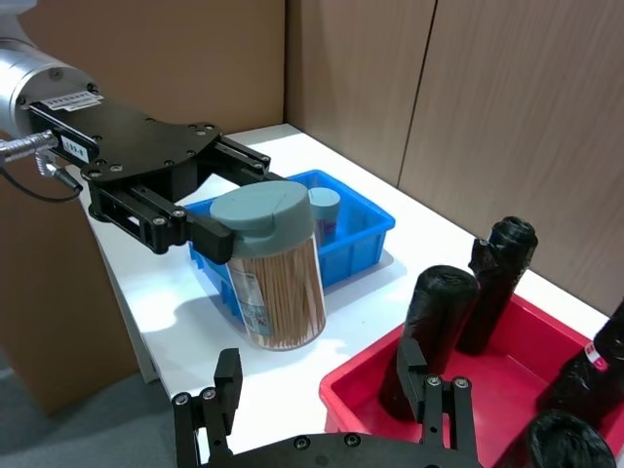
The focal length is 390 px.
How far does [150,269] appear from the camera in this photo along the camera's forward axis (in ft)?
1.653

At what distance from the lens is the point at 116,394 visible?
1032mm

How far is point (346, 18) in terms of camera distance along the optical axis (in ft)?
2.284

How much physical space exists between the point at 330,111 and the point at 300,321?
69.1 cm

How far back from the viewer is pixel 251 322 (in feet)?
0.660

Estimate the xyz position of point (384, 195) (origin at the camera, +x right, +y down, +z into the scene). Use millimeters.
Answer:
(137, -72, 706)

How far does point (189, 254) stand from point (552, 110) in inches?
19.82

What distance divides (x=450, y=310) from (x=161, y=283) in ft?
1.177

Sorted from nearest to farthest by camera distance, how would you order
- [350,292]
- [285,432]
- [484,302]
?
1. [285,432]
2. [484,302]
3. [350,292]

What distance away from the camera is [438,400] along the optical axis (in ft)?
0.429

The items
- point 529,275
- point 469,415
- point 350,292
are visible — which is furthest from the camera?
point 529,275

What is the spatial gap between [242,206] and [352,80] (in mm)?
631

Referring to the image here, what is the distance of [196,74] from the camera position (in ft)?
2.552

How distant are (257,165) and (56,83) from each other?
0.127 meters

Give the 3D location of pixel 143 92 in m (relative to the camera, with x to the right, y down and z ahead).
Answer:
(-0.323, -0.277, 0.741)

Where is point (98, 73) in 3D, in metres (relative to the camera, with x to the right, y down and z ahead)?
(-0.379, -0.289, 0.682)

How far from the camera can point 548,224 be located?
0.517m

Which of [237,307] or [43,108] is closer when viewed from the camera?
[43,108]

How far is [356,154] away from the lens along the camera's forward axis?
0.795m

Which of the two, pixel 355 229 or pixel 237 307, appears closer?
pixel 237 307

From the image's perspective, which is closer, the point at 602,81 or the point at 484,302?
the point at 484,302

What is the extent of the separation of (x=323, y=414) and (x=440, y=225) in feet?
1.272

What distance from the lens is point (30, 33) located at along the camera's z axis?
0.598 metres
